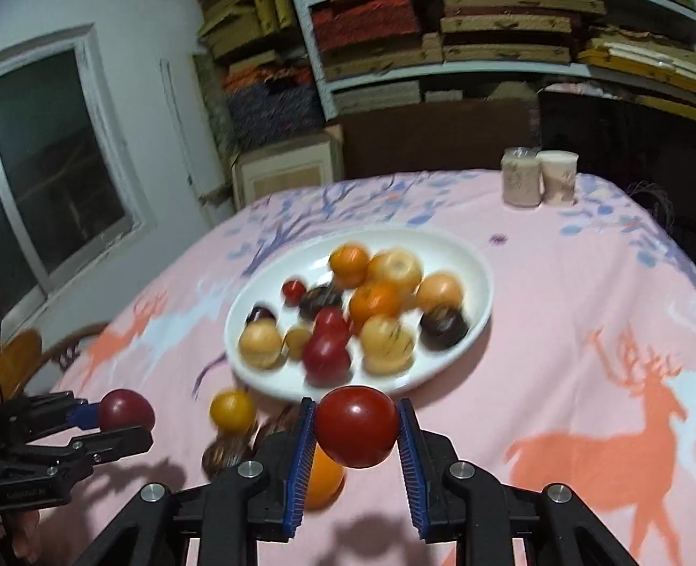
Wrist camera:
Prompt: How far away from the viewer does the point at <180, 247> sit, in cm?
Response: 148.3 cm

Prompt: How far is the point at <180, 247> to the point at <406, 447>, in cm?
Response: 164.9 cm

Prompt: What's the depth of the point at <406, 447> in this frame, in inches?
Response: 3.5 in

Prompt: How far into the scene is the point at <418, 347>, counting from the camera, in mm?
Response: 258 mm

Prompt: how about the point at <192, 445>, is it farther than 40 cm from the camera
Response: Nope

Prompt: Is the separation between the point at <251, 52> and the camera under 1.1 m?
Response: Nope

